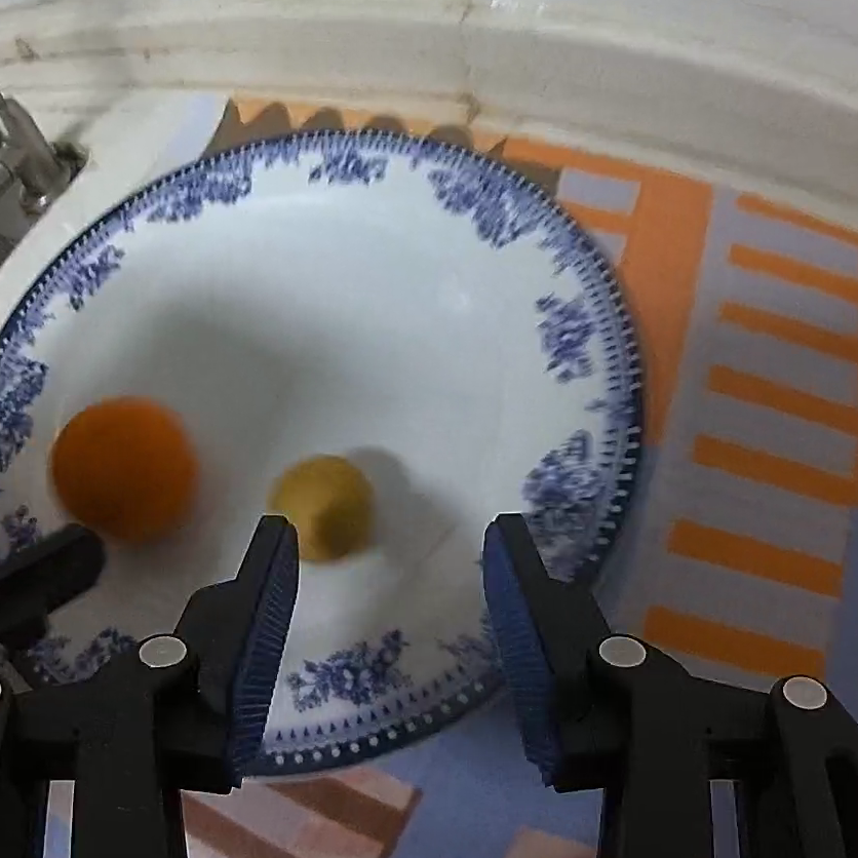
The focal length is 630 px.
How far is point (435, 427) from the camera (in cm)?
17.0
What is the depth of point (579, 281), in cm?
17.8
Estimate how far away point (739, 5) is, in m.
0.173
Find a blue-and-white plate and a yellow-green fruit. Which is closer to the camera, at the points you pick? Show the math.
Blue-and-white plate: at (389, 302), depth: about 19.6 cm
Yellow-green fruit: at (326, 497), depth: about 14.9 cm
Compare the depths: 14.9 < 19.6
Closer to the camera: yellow-green fruit
